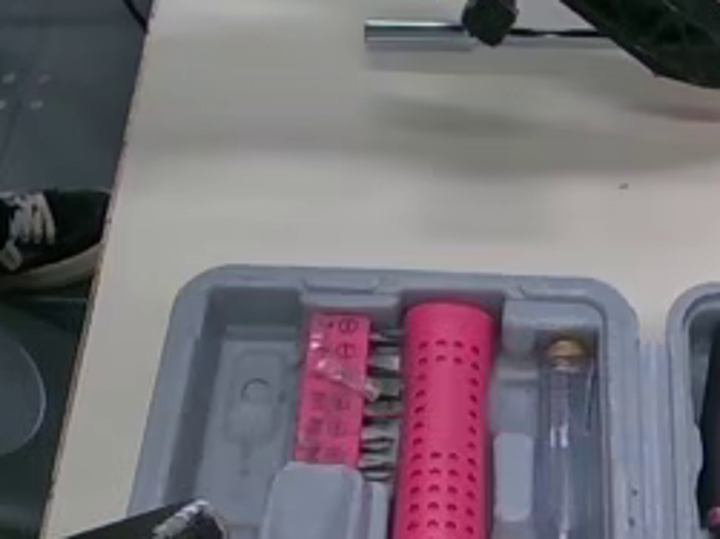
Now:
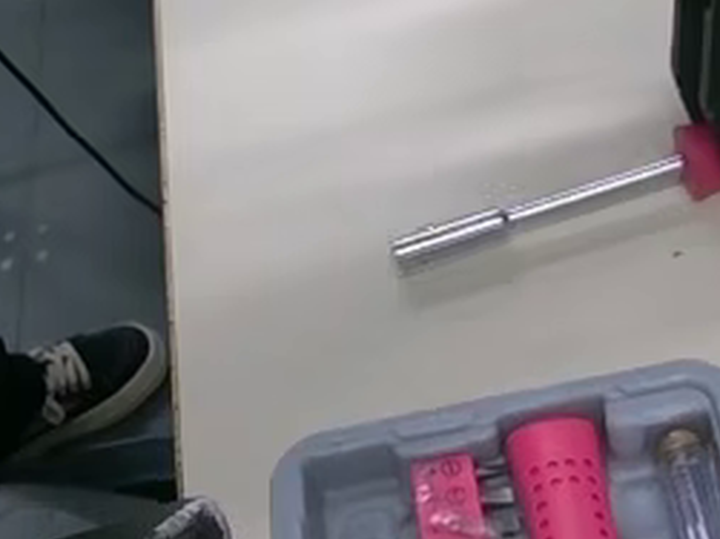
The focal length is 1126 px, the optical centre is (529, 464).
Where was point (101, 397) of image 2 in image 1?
[62, 255]
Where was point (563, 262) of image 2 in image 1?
[507, 175]
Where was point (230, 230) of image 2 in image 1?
[204, 72]
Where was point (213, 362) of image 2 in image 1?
[155, 187]
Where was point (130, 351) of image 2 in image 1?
[101, 217]
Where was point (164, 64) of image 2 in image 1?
out of view
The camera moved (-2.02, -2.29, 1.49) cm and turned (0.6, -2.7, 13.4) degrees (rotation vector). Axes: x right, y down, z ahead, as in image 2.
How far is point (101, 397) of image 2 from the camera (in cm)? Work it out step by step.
In image 1: (62, 255)
Lens distortion: small
Corrected for the turn = (62, 255) rotated by (-0.6, 2.7, -13.4) degrees = (90, 376)
Shift in y = 376 − 397 = -21 px
Pixels from centre = 376 − 464 = -88 px
Depth = (focal length × move down − pixels from centre × move ahead) ÷ shift = (1126 × (-2.29) − (-88) × 1.49) ÷ (-21) = (-2578.54 − (-131.12)) ÷ (-21) = -2447.42 ÷ (-21) = 116.5 cm
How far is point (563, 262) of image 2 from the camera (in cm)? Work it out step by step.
In image 1: (507, 175)
Lens distortion: small
Corrected for the turn = (507, 175) rotated by (-0.6, 2.7, -13.4) degrees = (495, 195)
Shift in x = 495 − 563 = -68 px
Pixels from centre = 495 − 529 = -34 px
Depth = (focal length × move right − pixels from centre × move ahead) ÷ shift = (1126 × (-2.02) − (-34) × 1.49) ÷ (-68) = (-2274.52 − (-50.66)) ÷ (-68) = -2223.86 ÷ (-68) = 32.7 cm
